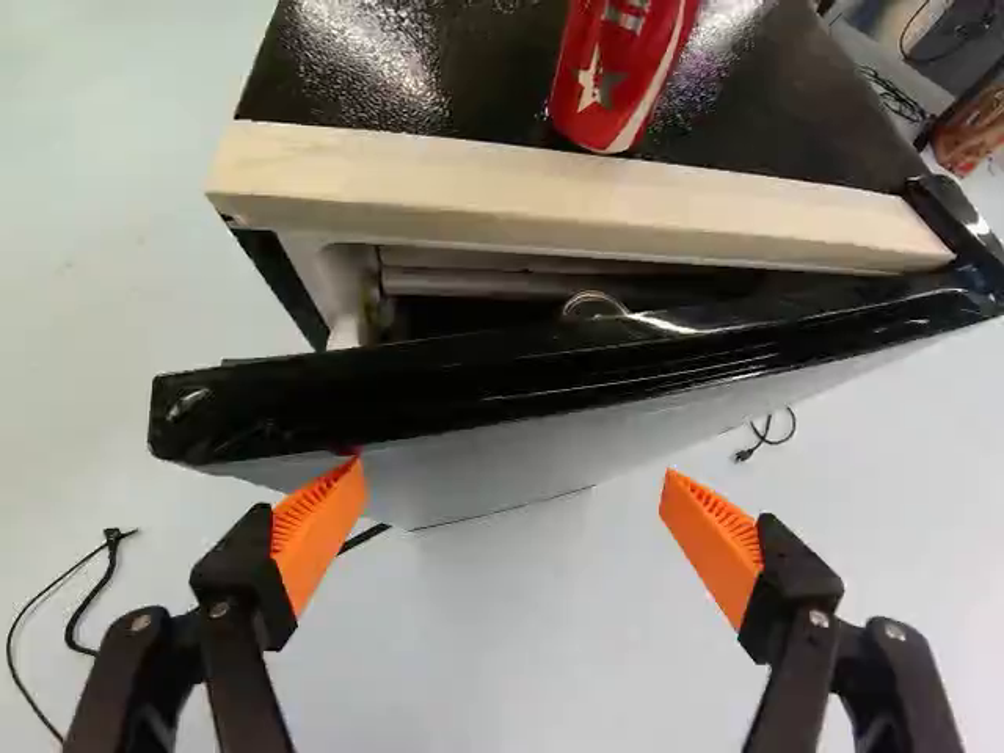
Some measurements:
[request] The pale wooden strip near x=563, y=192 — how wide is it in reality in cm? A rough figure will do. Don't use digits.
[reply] six centimetres
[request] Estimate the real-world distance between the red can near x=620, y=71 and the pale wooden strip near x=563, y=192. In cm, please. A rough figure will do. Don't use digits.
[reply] six centimetres
